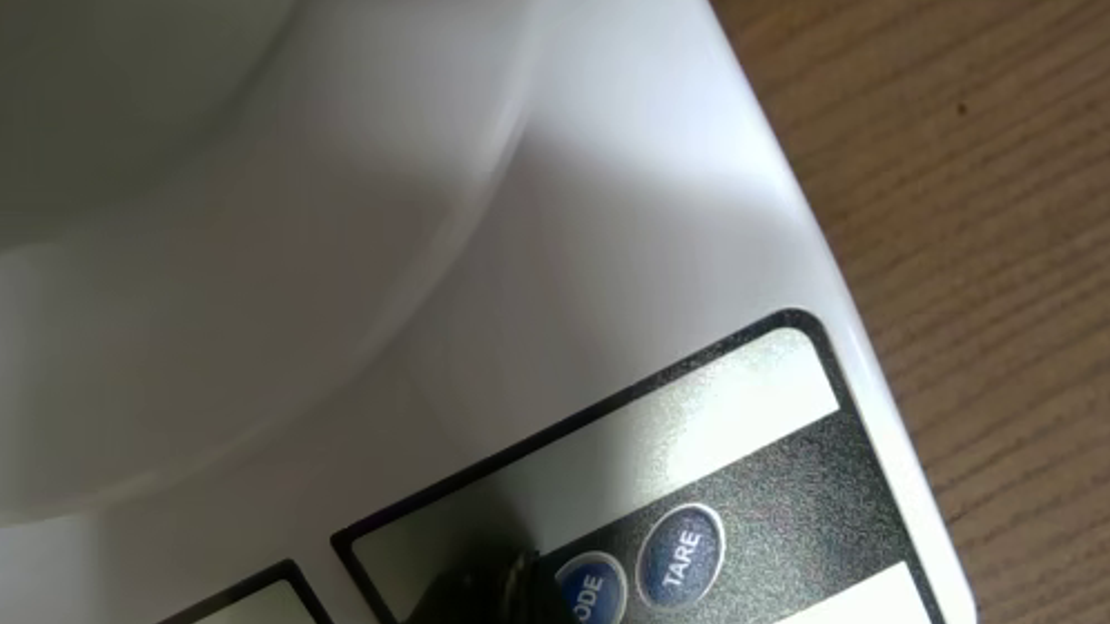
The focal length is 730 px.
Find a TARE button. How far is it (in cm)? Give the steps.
Pixel: (680, 551)
Edge pixels: (657, 605), (706, 507)
Apparent size = √((706 − 657)² + (605 − 507)²) = 110 px
True size ≈ 1.5 cm
Depth = focal length × true size ÷ apparent size = 730 × 1.5 ÷ 110 = 10.0 cm
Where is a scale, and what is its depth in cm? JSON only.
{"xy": [616, 411], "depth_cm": 9.3}
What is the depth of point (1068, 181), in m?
0.11
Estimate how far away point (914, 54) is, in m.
0.11
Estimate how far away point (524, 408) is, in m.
0.09
